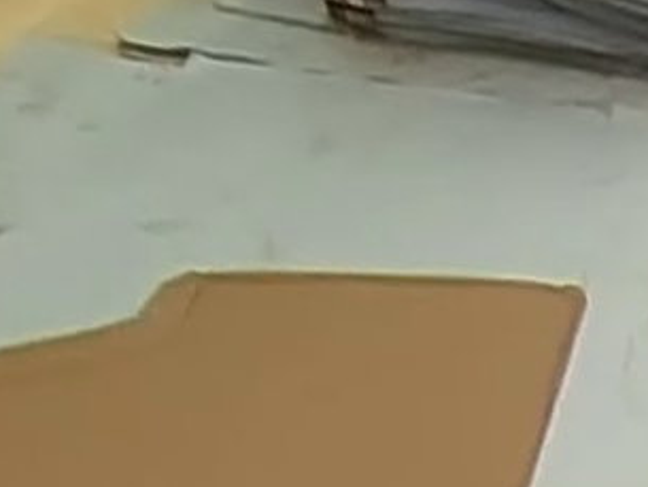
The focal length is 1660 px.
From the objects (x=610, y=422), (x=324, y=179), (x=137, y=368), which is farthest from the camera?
(x=324, y=179)

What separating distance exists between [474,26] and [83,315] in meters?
0.170

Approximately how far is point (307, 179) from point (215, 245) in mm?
39

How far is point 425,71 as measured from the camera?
56.5cm

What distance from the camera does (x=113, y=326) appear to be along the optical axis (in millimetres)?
473

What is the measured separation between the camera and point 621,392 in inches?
16.51

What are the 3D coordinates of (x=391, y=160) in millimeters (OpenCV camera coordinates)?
(21, -26, 521)

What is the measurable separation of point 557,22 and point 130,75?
0.156m

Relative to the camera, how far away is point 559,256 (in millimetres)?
462

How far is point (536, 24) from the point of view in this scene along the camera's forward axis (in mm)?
550

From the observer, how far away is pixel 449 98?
552 mm

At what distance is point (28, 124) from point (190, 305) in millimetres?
134

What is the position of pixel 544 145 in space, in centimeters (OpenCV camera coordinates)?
(6.9, -3.1, 51.8)

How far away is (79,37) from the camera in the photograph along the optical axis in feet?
2.024

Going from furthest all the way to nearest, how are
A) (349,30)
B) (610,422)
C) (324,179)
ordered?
(349,30), (324,179), (610,422)

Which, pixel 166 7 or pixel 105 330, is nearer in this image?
pixel 105 330

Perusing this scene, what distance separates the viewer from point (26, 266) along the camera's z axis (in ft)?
1.668

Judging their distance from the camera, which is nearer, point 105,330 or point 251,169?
point 105,330

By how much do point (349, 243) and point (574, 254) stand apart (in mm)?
67

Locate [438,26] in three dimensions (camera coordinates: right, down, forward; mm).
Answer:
(40, -75, 573)

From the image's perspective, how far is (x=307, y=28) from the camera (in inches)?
23.60

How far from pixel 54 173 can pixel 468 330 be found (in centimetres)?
16.3

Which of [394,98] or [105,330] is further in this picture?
[394,98]
